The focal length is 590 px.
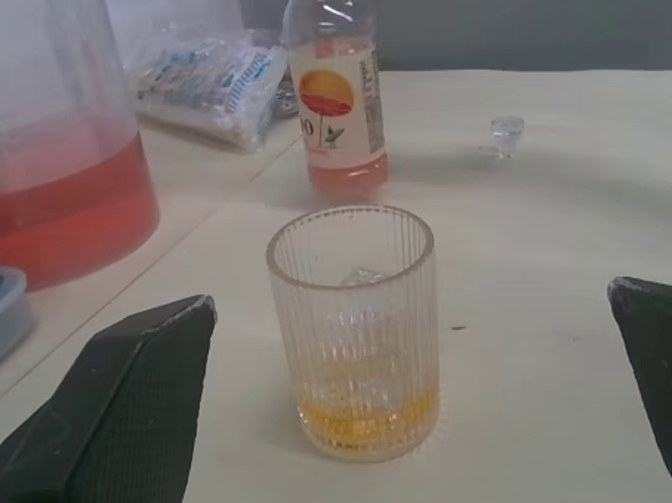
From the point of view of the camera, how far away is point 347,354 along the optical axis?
0.741ft

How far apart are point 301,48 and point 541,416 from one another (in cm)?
29.7

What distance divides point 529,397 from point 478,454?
42mm

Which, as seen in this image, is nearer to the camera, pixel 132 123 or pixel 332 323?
pixel 332 323

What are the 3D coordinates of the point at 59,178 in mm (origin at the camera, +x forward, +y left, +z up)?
(387, 180, 48)

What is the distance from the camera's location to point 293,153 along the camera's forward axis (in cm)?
56.8

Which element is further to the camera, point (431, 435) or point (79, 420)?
point (431, 435)

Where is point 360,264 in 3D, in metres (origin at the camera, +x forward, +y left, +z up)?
(0.270, -0.011, -0.006)

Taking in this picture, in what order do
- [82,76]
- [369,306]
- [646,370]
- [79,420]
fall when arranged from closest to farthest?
[79,420], [646,370], [369,306], [82,76]

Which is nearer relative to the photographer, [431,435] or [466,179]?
[431,435]

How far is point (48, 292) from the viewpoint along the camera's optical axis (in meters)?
0.406

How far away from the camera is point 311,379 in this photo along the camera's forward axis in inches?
9.44

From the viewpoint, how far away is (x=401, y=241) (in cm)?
25.5

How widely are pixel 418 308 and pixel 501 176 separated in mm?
278

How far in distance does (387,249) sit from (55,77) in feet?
0.820

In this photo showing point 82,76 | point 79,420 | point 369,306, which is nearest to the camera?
point 79,420

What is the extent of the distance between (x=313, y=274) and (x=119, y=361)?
0.191 metres

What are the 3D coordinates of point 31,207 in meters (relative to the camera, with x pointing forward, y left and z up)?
(0.383, 0.196, 0.028)

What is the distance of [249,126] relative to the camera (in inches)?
22.63

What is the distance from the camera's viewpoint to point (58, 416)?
6.4 cm

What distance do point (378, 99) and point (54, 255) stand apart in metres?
0.256

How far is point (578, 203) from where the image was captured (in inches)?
16.57

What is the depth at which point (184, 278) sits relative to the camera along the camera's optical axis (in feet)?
1.330
